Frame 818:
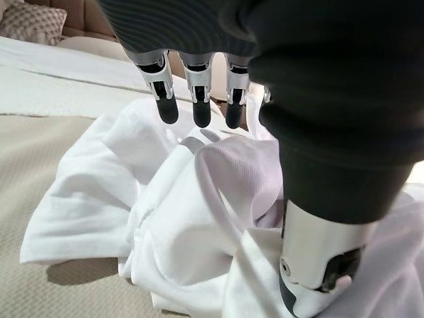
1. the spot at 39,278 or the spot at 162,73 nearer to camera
That's the spot at 39,278.
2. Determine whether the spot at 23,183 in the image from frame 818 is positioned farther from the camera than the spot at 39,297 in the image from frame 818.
yes
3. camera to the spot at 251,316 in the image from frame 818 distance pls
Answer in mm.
Depth: 78 mm.
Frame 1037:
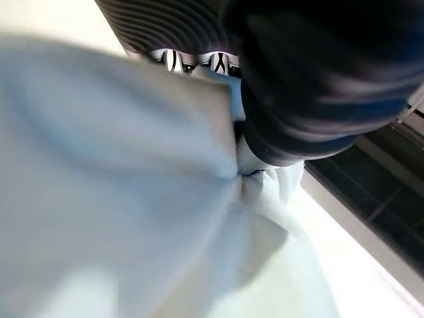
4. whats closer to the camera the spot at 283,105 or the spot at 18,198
The closer one is the spot at 283,105.
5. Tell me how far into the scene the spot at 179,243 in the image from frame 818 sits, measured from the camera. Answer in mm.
Estimated at 95 mm.
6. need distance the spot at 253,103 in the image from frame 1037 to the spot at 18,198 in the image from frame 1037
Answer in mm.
Around 99 mm, point to point.
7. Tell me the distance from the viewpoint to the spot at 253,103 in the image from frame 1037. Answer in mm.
74 mm from the camera.
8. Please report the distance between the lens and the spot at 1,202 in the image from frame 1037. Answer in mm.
The depth is 85 mm.
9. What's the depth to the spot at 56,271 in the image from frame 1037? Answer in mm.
Roughly 89 mm from the viewpoint.
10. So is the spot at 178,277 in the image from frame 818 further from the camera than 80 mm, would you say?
yes
